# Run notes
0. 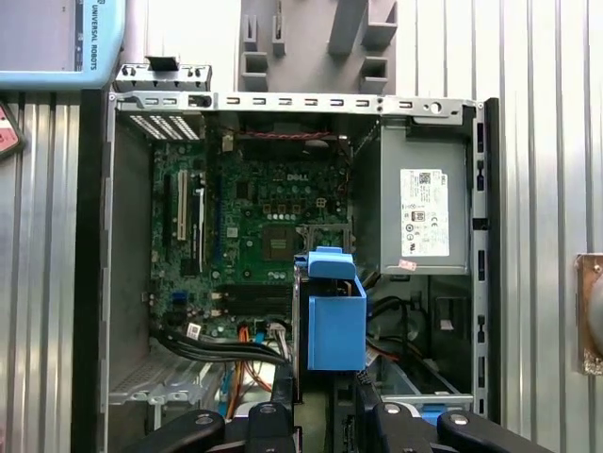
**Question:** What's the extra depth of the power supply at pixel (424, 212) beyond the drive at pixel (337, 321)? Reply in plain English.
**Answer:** Just about 20.4cm.

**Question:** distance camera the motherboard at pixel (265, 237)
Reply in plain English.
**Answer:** That's 46.4cm.

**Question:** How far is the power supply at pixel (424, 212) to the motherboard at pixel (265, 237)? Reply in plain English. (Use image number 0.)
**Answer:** The distance is about 20.5cm.

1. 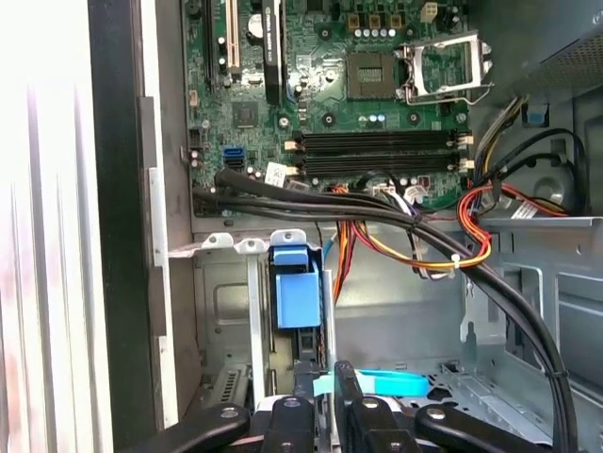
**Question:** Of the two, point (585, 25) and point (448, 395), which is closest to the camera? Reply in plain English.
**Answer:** It looks like point (585, 25) is nearer.

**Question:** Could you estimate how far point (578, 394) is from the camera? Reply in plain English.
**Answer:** I'd say 22.0cm.

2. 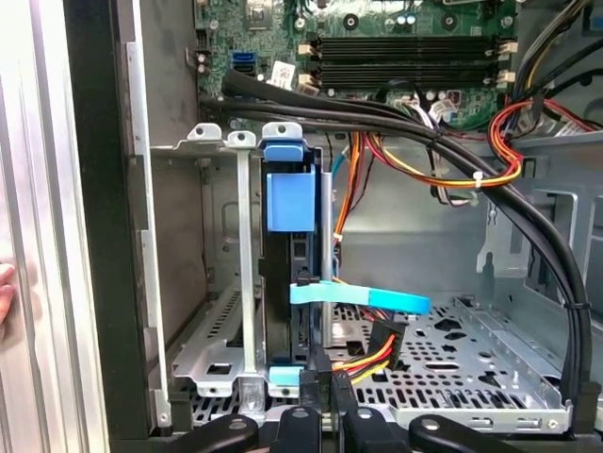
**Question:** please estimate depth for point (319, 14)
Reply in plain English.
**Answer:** Around 28.3cm.

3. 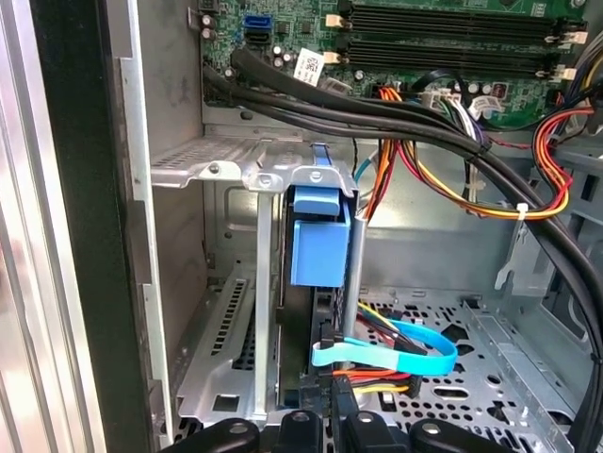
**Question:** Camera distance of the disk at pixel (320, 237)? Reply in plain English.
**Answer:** The camera is 14.1cm from the disk at pixel (320, 237).

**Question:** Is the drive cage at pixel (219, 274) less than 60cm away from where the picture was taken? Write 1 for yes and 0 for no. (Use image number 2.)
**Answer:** 1

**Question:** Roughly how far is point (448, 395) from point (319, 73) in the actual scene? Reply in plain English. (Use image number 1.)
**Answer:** Roughly 28.9cm.

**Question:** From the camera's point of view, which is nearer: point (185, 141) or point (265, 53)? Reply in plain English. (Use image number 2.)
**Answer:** Point (185, 141).

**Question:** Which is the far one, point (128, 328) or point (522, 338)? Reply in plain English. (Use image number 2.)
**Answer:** Point (522, 338), it's more distant.

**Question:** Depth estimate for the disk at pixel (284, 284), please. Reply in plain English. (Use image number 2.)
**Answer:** Approximately 17.8cm.

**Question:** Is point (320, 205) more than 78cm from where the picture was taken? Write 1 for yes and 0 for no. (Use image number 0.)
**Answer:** 0

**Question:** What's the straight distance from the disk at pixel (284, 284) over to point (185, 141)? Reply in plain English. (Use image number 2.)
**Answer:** The distance is about 7.9cm.

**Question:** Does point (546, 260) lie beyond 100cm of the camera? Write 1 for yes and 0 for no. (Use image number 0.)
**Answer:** 0

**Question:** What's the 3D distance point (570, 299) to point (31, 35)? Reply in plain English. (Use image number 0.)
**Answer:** Close to 77.2cm.

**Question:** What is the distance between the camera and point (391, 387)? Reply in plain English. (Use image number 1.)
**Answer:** Around 17.9cm.

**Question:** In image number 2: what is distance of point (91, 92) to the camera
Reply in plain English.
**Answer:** Looks like 14.5cm.

